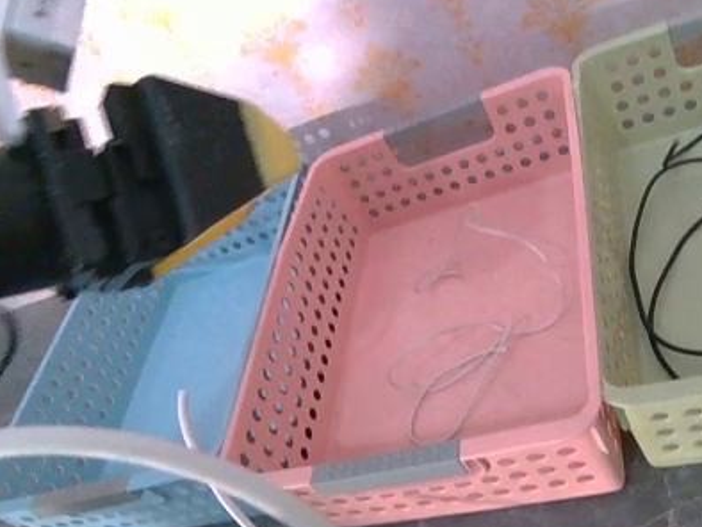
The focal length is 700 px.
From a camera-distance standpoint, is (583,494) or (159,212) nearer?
(159,212)

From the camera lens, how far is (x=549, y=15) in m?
0.511

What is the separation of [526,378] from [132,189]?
0.836ft

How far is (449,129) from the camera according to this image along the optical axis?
51.9cm

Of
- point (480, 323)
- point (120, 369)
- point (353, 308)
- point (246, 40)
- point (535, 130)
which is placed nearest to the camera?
point (480, 323)

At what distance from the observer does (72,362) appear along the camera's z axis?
575 mm

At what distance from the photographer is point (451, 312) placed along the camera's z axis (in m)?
0.482

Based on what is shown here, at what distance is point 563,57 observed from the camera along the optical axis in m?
0.531

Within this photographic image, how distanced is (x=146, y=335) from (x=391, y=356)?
268 millimetres

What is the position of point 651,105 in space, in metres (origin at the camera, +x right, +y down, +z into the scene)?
(0.213, -0.112, 0.482)

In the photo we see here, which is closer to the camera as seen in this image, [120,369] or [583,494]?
[583,494]

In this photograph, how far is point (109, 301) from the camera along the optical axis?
2.052 feet

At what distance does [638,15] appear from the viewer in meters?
0.497

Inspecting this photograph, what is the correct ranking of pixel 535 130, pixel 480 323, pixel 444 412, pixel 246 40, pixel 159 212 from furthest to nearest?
1. pixel 246 40
2. pixel 535 130
3. pixel 480 323
4. pixel 444 412
5. pixel 159 212

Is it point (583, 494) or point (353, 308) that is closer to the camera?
point (583, 494)

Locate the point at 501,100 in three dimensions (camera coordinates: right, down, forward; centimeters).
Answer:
(10.7, -11.5, 49.4)

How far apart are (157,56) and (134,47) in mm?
18

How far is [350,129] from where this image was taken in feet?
2.012

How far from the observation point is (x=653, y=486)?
328mm

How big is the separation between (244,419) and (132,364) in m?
0.258

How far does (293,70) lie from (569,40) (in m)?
0.219

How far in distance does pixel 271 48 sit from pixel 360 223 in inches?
6.04

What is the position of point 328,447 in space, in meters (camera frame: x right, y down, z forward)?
(-0.014, 0.121, 0.455)
